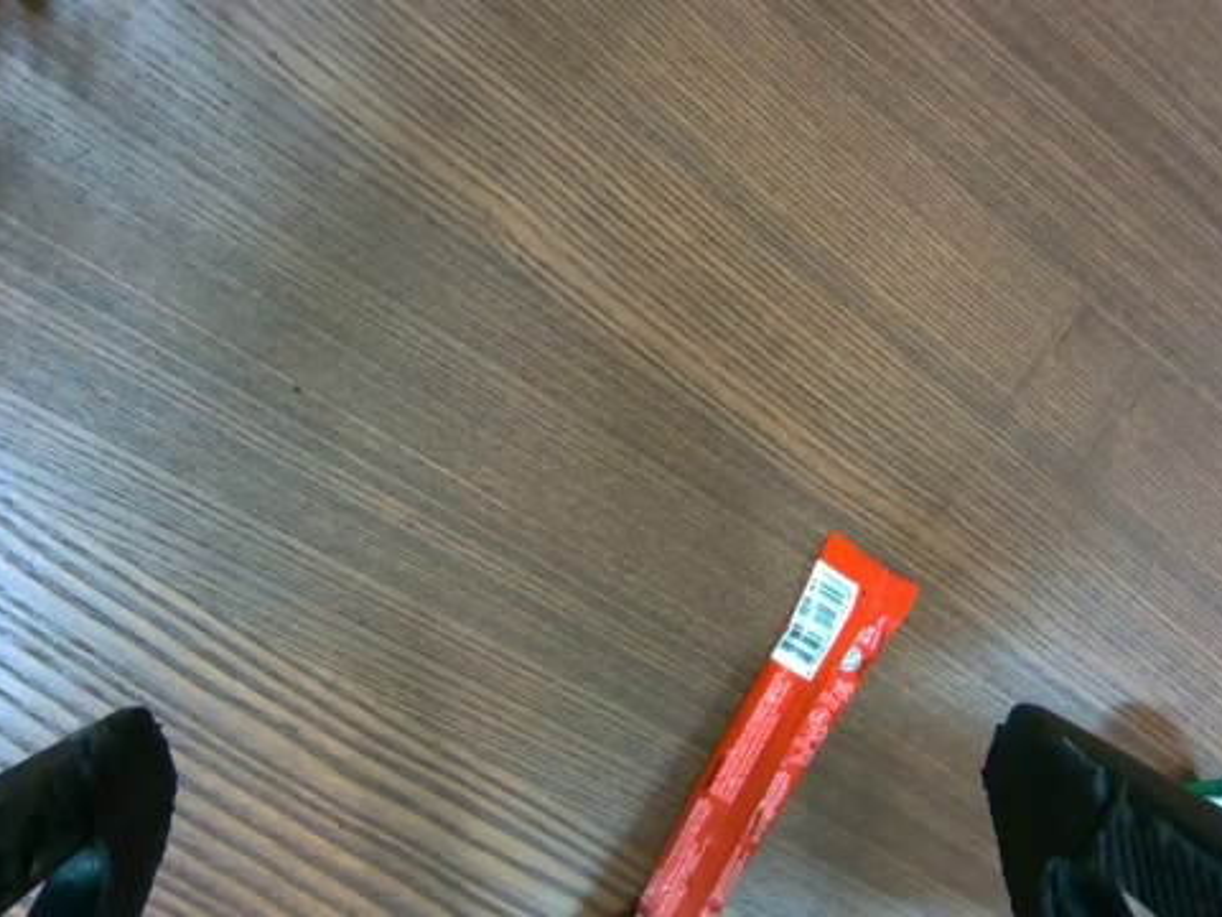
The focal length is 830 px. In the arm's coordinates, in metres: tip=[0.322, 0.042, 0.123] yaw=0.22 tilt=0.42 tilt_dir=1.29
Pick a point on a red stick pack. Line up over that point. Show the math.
Red stick pack: at (856, 599)
Going straight down, the gripper lands at: (481, 536)
Gap right in the picture ≈ 0.113 m
Gap up in the picture ≈ -0.022 m
Picture right, in the arm's axes = (cos(yaw), sin(yaw)) = (cos(0.22), sin(0.22)) = (0.976, 0.218)
Picture up, in the arm's axes = (-sin(yaw), cos(yaw)) = (-0.218, 0.976)
Move = gap right · picture right + gap up · picture up = 0.113 · (0.976, 0.218) + (-0.022) · (-0.218, 0.976) = (0.115, 0.003) m
Target = tip + move = (0.322, 0.042) + (0.115, 0.003) = (0.437, 0.045) m
Length of the move = √(0.115² + 0.003²) = 0.115 m
Already lined up (within 0.02 m)? 0.115 ≥ 0.02, so no
